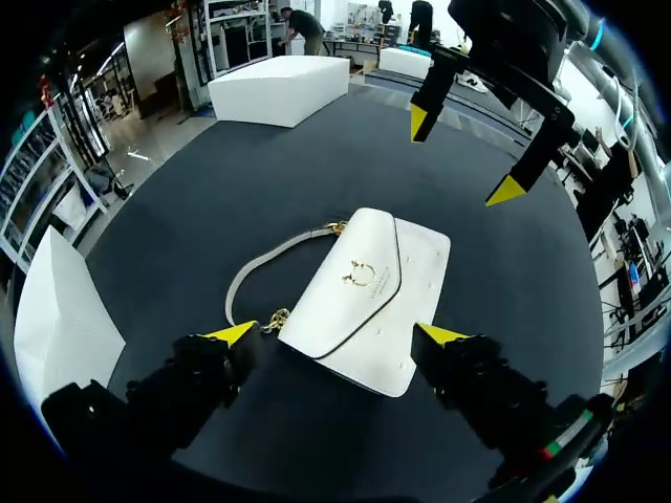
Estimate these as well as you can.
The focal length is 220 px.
Prompt: What's the depth to the spot at (175, 99)? Answer in millimeters.
Response: 2732

Prompt: Need to know if the spot at (430, 152) is further from the camera than the spot at (302, 390). Reply YES or NO.
Response: YES.

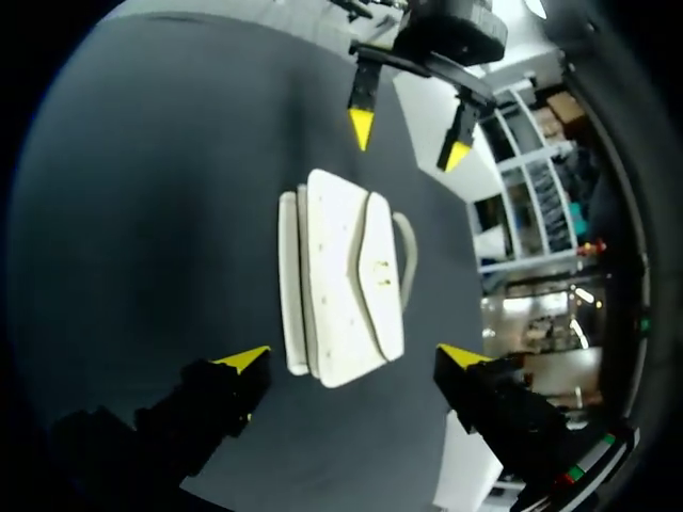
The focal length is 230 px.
Prompt: What's the depth to the spot at (442, 383)? Answer in millimeters.
Response: 93

Prompt: Need to know if the spot at (522, 203) is further from the camera than the spot at (270, 338). Reply YES or NO.
Response: YES.

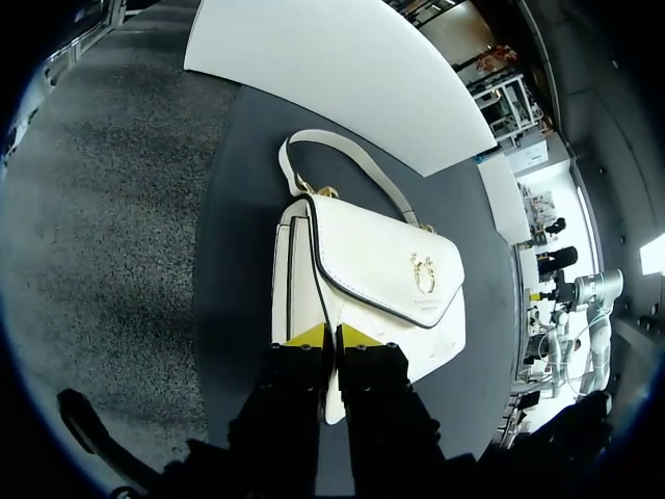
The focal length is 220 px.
Prompt: What's the depth to the spot at (450, 376)? Answer in millimeters.
Response: 285

Prompt: Need to know if the spot at (337, 347) is further from the camera than the spot at (432, 278). Reply YES or NO.
Response: NO.

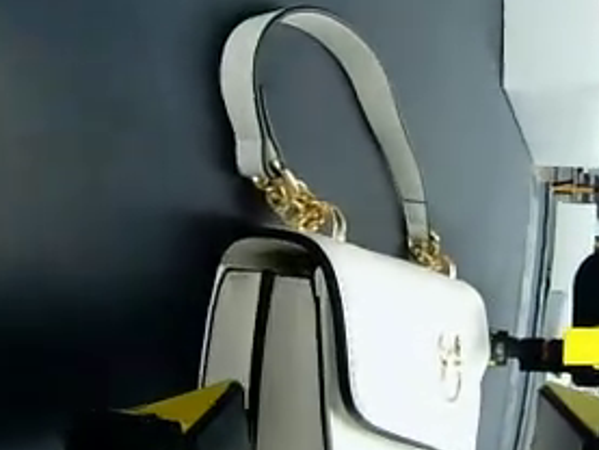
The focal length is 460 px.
Prompt: What's the depth to the spot at (293, 156)? Answer in millimeters.
Response: 197

Prompt: Need to know if the spot at (3, 351) is further from the camera than the spot at (472, 29). Reply YES or NO.
Response: NO.

